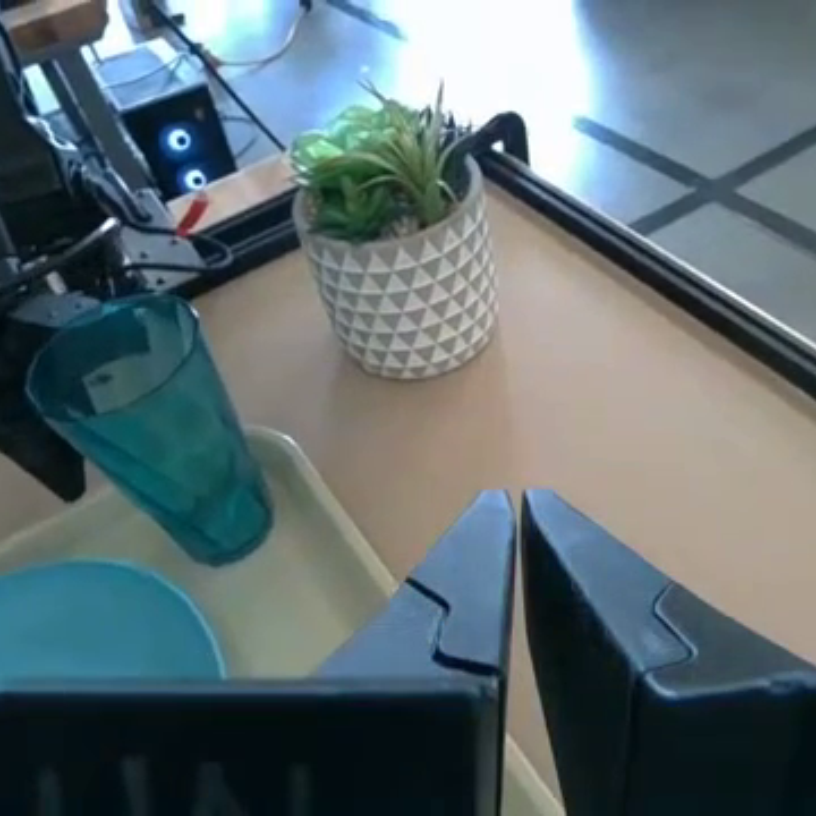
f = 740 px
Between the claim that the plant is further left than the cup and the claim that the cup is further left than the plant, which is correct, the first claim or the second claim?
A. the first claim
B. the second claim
B
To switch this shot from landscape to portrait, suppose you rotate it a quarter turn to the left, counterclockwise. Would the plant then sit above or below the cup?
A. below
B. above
B
